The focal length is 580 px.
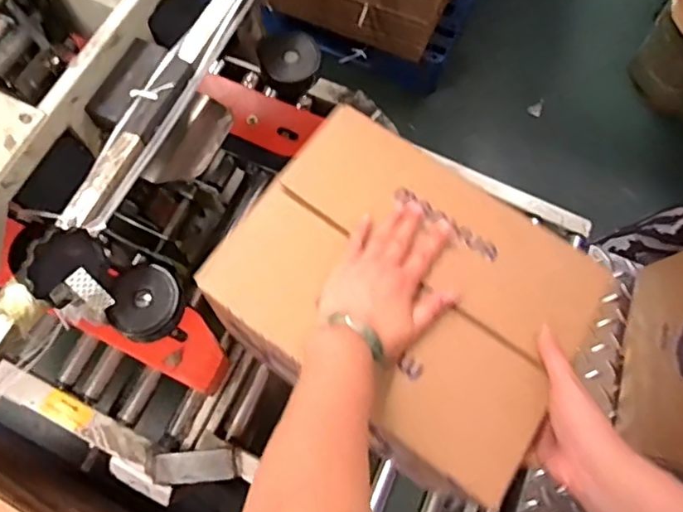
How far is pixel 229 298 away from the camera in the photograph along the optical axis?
23.25 inches

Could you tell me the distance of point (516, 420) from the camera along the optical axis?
578 mm

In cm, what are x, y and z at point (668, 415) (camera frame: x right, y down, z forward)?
(39.0, 18.6, 75.1)

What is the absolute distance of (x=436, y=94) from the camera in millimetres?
1670

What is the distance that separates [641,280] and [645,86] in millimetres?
995

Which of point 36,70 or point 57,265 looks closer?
point 57,265

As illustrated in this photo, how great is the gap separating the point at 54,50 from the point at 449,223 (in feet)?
1.598

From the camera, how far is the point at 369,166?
64.3cm

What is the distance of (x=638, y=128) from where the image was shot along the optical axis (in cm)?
179.8

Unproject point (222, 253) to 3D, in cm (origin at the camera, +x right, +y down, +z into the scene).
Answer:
(-12.5, -0.4, 60.5)

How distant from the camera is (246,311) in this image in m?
0.588

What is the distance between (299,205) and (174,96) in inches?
6.69

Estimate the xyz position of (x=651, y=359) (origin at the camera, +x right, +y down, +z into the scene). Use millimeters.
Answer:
(418, 134, 837)

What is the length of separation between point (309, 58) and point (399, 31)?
809 millimetres

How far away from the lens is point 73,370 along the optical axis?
888 mm

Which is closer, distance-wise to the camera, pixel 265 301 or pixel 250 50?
pixel 265 301

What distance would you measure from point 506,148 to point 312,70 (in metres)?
1.119

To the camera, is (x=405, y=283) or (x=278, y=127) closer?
(x=405, y=283)

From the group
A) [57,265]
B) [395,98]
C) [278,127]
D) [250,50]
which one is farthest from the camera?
[395,98]

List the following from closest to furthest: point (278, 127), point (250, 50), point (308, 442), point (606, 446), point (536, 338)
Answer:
point (308, 442)
point (606, 446)
point (536, 338)
point (250, 50)
point (278, 127)

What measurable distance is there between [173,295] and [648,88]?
62.60 inches

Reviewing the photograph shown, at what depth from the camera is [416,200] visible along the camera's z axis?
2.068ft

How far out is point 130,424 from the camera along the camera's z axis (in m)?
0.873
